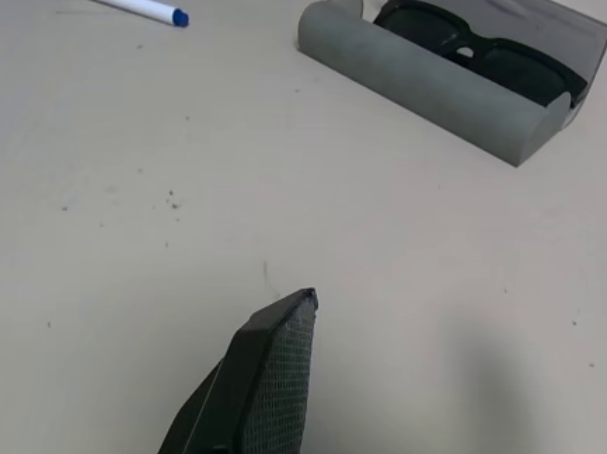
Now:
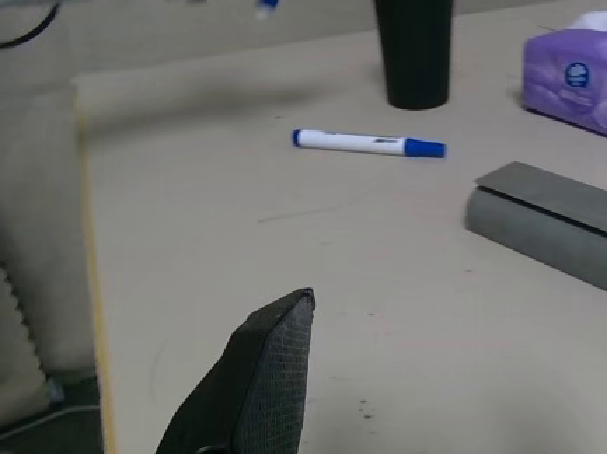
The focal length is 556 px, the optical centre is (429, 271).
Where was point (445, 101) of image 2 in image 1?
out of view
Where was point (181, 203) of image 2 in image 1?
out of view
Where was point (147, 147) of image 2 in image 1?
out of view
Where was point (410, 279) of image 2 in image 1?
[230, 88]
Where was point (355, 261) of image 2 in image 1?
[170, 65]
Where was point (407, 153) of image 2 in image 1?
out of view
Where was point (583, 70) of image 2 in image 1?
out of view
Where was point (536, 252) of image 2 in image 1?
[366, 78]
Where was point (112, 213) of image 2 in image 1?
out of view
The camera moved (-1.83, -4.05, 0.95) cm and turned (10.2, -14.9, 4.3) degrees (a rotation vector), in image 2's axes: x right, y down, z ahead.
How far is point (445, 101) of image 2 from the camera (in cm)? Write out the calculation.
Match in image 1: out of view, so can't triangulate
Depth by eye ≈ 53.6 cm
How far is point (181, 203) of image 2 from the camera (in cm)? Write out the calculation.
Match in image 1: out of view, so can't triangulate
Depth by eye ≈ 39.1 cm
